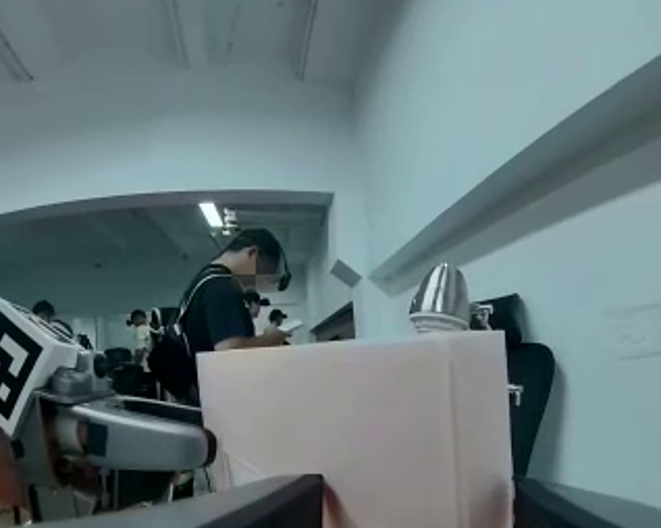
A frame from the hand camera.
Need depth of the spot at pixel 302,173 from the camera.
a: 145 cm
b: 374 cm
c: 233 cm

c

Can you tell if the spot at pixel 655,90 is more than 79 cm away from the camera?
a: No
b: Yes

a

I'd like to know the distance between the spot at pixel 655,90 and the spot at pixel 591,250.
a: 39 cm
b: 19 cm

a

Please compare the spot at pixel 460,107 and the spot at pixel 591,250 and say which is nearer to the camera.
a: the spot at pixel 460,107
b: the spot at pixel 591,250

b

